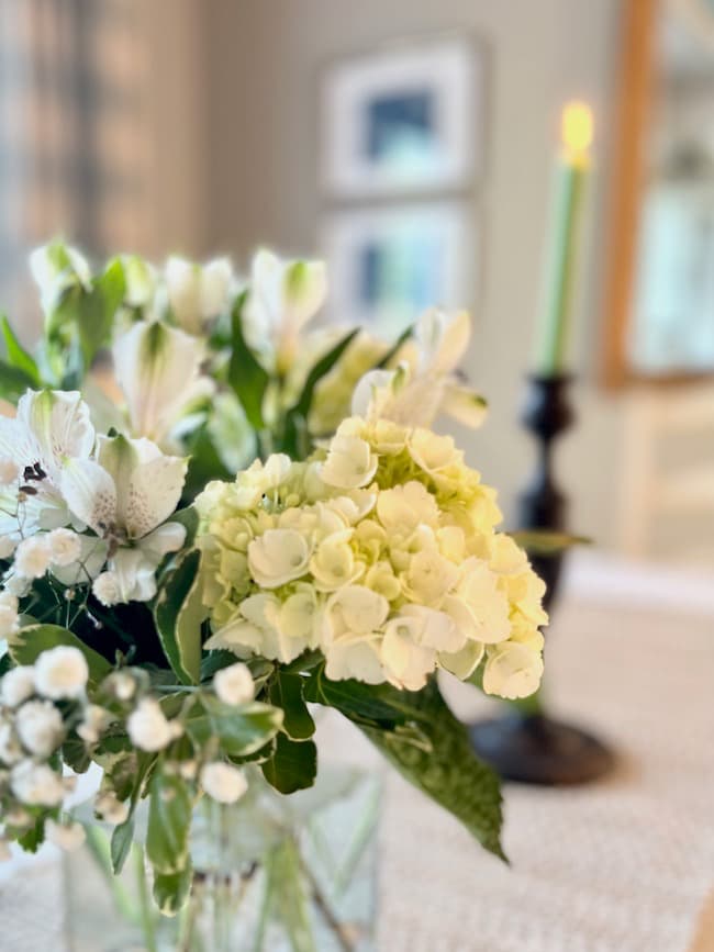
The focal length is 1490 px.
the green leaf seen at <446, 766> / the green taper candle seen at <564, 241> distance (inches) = 15
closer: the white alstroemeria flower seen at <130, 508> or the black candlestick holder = white alstroemeria flower
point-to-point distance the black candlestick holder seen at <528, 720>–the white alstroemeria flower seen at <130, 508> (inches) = 16
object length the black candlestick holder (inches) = 10
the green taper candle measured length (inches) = 6
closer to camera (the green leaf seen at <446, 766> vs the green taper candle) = green leaf
